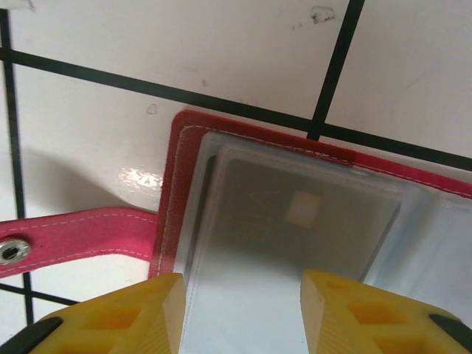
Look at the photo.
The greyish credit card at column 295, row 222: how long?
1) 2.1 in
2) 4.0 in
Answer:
1
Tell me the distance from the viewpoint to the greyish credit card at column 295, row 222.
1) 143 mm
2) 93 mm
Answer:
2
